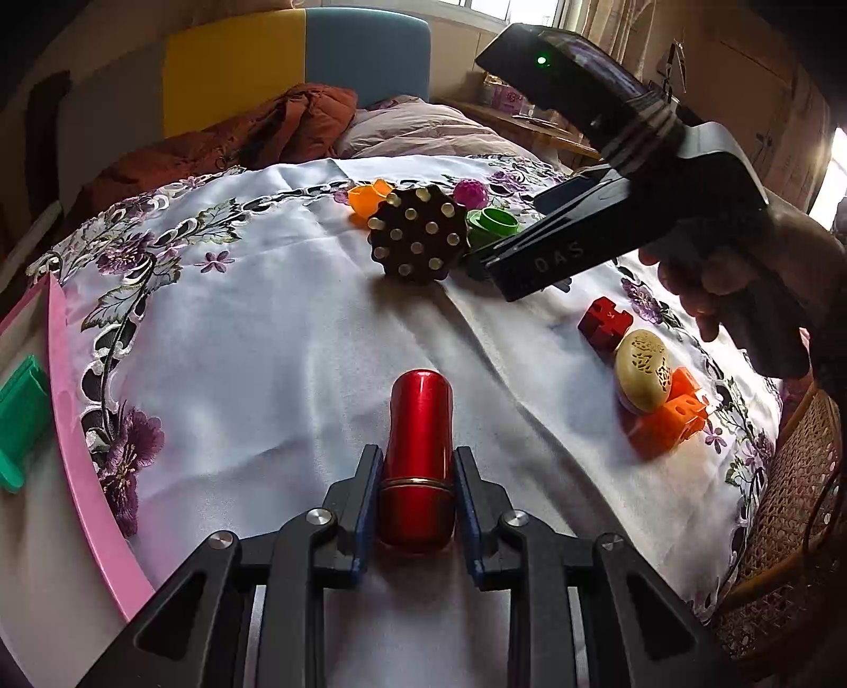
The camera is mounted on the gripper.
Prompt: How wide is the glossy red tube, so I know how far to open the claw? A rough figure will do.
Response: 23 mm

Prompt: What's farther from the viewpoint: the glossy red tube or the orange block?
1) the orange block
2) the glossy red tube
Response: 1)

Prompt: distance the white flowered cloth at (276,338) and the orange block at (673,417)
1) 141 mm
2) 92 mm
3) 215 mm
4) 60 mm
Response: 3)

